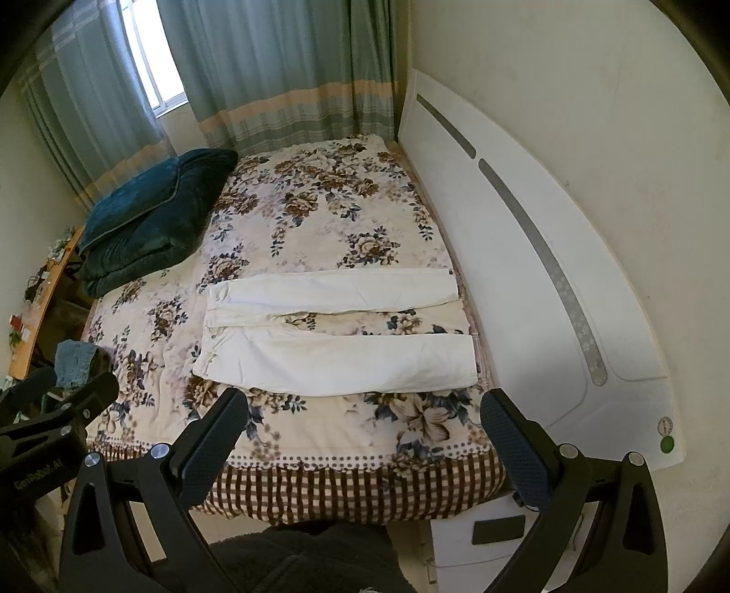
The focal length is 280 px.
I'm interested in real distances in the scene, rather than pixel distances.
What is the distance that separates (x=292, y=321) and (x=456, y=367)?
0.49 meters

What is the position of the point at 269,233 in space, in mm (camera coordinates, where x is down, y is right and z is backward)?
(-299, -370, -1031)

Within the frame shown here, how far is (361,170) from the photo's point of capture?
3.909 ft

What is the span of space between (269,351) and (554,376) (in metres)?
0.73

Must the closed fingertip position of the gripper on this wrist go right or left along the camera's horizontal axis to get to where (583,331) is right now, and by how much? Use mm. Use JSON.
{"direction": "right", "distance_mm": 421}

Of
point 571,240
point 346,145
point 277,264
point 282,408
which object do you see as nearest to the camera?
point 571,240

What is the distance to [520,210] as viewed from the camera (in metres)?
0.58

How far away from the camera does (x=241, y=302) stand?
88.4 centimetres

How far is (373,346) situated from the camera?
761mm

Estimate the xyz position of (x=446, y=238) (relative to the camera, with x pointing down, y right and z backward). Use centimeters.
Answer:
(-26.0, 29.9, -98.1)

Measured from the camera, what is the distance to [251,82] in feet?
3.56

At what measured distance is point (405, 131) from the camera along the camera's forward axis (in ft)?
4.24

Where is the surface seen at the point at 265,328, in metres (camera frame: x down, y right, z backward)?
(0.055, -0.300, -0.826)

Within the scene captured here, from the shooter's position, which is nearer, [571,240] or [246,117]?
[571,240]

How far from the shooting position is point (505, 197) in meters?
0.63

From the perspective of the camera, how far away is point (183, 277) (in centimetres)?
96.5

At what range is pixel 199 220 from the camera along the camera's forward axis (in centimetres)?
104.8

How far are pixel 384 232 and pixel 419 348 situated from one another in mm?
462

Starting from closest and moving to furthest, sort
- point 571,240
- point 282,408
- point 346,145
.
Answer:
point 571,240
point 282,408
point 346,145

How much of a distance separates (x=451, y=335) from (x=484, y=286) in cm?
18.3

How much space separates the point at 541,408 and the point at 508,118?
760 mm

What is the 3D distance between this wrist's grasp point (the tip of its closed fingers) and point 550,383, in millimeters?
582

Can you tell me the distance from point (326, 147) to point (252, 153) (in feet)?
1.69

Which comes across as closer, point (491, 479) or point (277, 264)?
point (491, 479)

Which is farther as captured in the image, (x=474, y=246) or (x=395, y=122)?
(x=395, y=122)

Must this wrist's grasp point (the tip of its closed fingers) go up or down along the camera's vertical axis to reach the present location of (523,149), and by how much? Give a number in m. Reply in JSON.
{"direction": "up", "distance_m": 0.422}

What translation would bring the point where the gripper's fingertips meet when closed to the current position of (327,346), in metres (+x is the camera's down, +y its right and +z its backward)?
(0.063, -0.102, -0.639)
